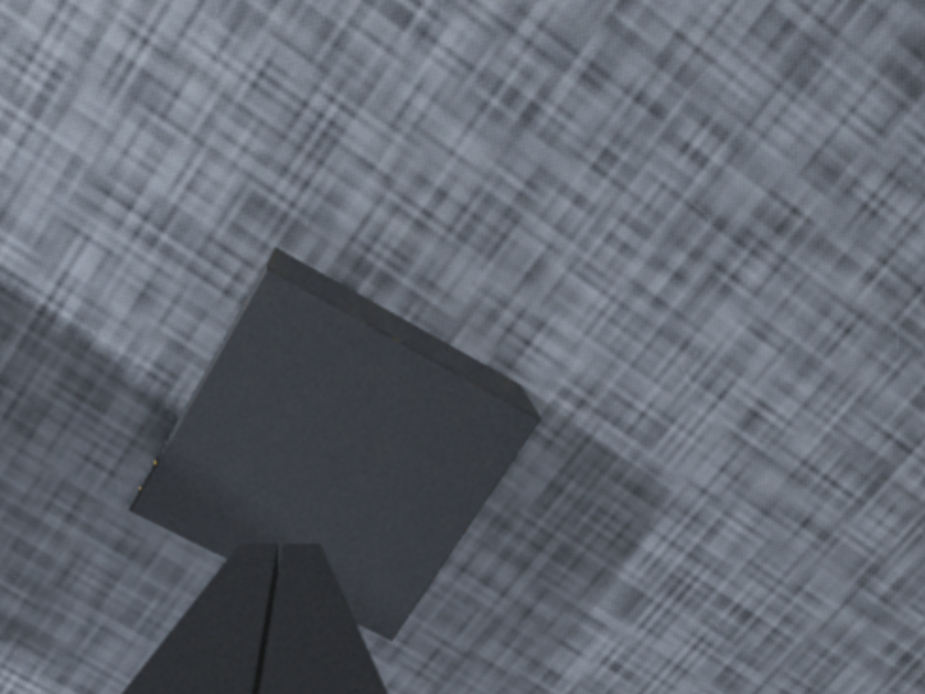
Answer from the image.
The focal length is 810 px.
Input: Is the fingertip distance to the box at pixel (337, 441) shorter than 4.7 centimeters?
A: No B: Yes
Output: A
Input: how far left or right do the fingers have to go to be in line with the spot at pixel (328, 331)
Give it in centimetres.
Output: right: 0.6 centimeters
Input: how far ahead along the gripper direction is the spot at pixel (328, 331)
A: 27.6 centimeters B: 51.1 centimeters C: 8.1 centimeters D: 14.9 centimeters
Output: C
